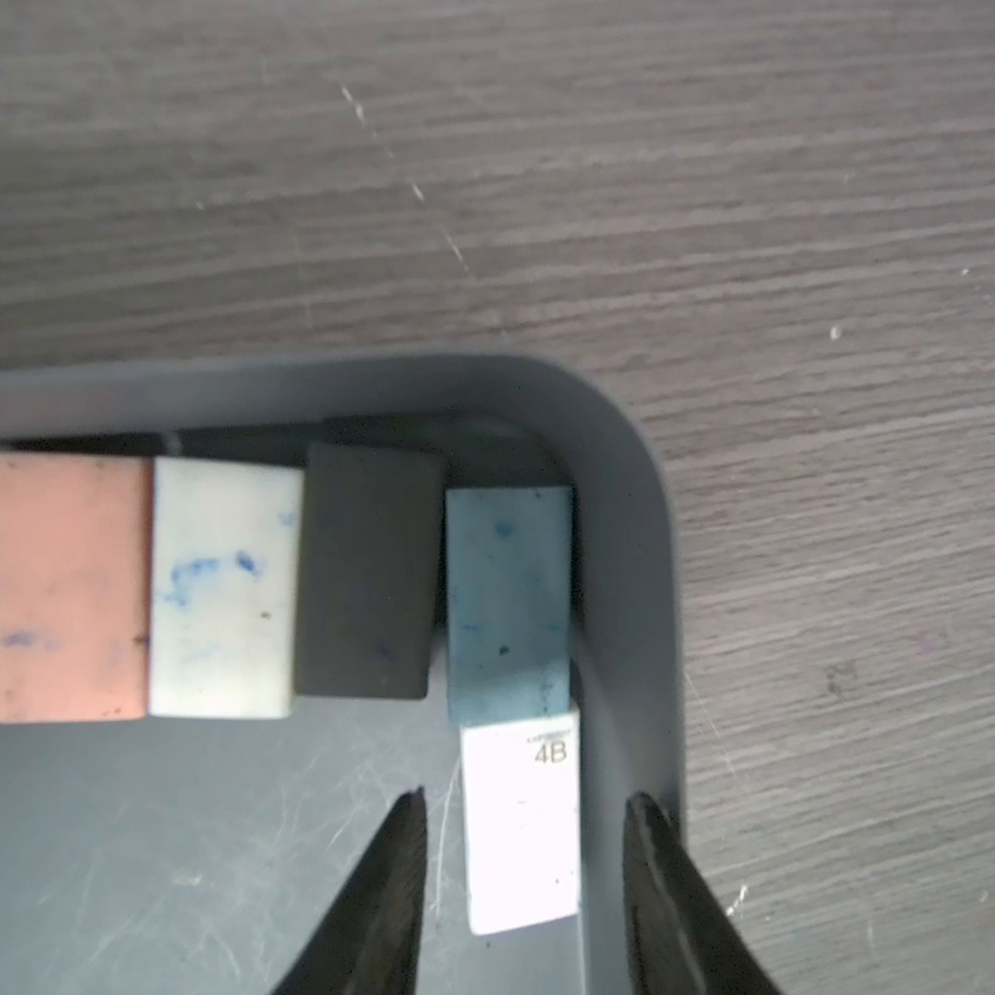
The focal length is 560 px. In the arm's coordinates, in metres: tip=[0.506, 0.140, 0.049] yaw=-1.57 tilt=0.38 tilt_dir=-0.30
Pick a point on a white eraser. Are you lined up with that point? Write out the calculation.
White eraser: at (521, 827)
Spot straight below the gripper: (534, 758)
Offset right in the picture ≈ -0.002 m
Offset up in the picture ≈ -0.014 m
Picture right, in the arm's axes = (cos(yaw), sin(yaw)) = (cos(-1.57), sin(-1.57)) = (0.001, -1.000)
Picture up, in the arm's axes = (-sin(yaw), cos(yaw)) = (1.000, 0.001)
Move = offset right × picture right + offset up × picture up = -0.002 × (0.001, -1.000) + (-0.014) × (1.000, 0.001) = (-0.014, 0.002) m
Target = tip + move = (0.506, 0.140) + (-0.014, 0.002) = (0.492, 0.142) m
Length of the move = √((-0.014)² + 0.002²) = 0.014 m
Lined up (within 0.02 m)? 0.014 < 0.02, so yes
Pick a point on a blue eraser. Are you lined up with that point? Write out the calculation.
Blue eraser: at (508, 594)
Spot straight below the gripper: (534, 758)
Offset right in the picture ≈ -0.005 m
Offset up in the picture ≈ 0.032 m
Picture right, in the arm's axes = (cos(yaw), sin(yaw)) = (cos(-1.57), sin(-1.57)) = (0.001, -1.000)
Picture up, in the arm's axes = (-sin(yaw), cos(yaw)) = (1.000, 0.001)
Move = offset right × picture right + offset up × picture up = -0.005 × (0.001, -1.000) + 0.032 × (1.000, 0.001) = (0.032, 0.005) m
Target = tip + move = (0.506, 0.140) + (0.032, 0.005) = (0.538, 0.145) m
Length of the move = √(0.032² + 0.005²) = 0.032 m
Lined up (within 0.02 m)? 0.032 ≥ 0.02, so no
